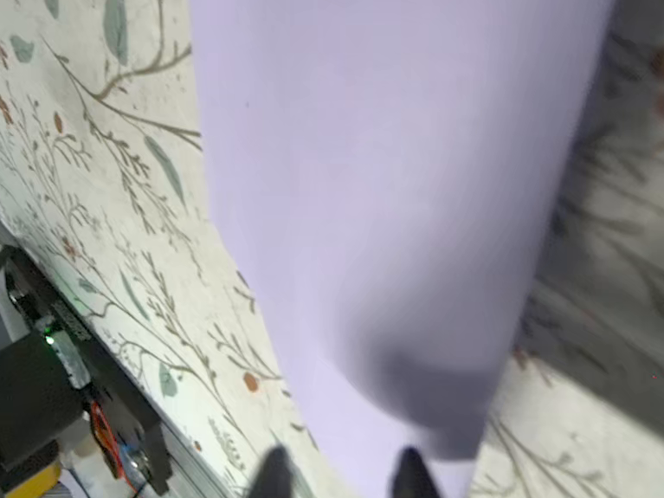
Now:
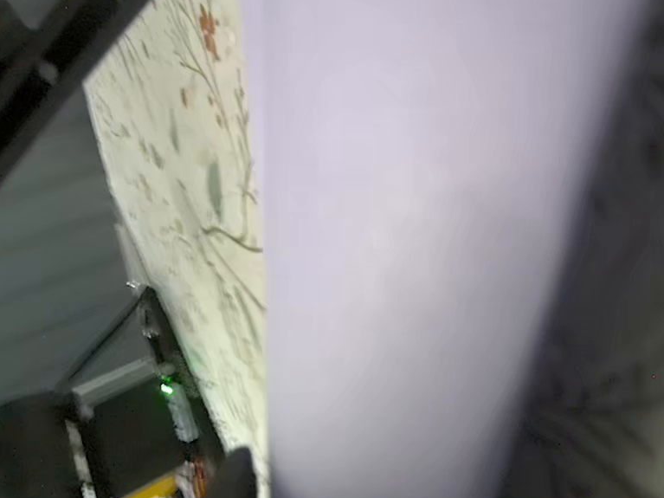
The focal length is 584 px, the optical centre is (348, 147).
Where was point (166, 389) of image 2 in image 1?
[48, 339]
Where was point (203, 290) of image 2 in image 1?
[96, 184]
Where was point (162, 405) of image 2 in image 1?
[48, 354]
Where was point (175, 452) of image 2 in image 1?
[70, 404]
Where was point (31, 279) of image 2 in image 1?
out of view
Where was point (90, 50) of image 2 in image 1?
moved
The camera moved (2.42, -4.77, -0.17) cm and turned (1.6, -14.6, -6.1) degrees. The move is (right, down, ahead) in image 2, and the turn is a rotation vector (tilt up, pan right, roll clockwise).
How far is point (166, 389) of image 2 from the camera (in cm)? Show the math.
Same point in image 1: (48, 339)
Lens distortion: small, but non-square pixels can throw off triangulation
Depth by eye ≈ 40.5 cm
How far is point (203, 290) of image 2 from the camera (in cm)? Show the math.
Same point in image 1: (96, 184)
Lens distortion: small, but non-square pixels can throw off triangulation
Depth by eye ≈ 26.8 cm
